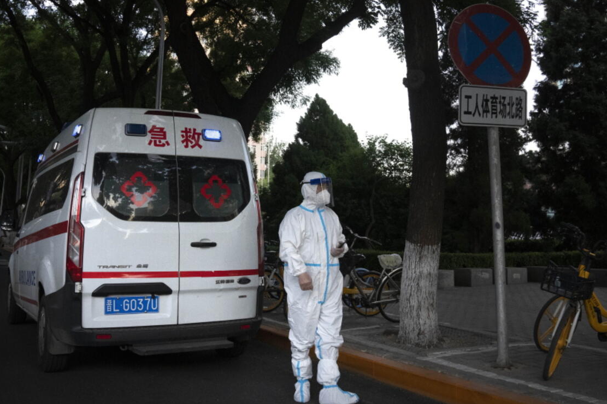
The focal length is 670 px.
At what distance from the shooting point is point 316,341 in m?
5.07

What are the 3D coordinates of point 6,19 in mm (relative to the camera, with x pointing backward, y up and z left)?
(-20167, 5488, 8924)

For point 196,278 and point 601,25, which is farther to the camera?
point 601,25

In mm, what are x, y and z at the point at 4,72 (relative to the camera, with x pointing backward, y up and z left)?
(-27832, 5351, 12373)

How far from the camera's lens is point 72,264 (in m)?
5.56

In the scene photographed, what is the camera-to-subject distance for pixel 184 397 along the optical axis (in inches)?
207

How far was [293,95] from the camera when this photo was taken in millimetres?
19049

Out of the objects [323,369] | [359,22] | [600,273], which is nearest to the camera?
[323,369]

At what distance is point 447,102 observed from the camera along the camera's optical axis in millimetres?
22442

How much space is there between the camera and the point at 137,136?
607 centimetres

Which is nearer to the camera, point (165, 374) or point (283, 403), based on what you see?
point (283, 403)

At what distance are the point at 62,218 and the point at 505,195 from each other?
17.2 m

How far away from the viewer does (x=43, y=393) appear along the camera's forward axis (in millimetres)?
5328

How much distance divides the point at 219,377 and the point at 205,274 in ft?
3.02

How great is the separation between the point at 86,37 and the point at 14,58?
5752 millimetres

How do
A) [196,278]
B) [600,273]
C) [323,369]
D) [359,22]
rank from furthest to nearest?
1. [600,273]
2. [359,22]
3. [196,278]
4. [323,369]

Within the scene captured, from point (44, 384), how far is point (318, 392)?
90.5 inches

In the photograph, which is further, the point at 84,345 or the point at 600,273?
the point at 600,273

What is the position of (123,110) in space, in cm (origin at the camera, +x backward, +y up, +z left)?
(-623, 85, 166)

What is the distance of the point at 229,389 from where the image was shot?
218 inches

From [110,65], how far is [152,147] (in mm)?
22105

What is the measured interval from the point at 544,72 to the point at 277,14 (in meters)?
12.7

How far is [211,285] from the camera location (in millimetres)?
6014
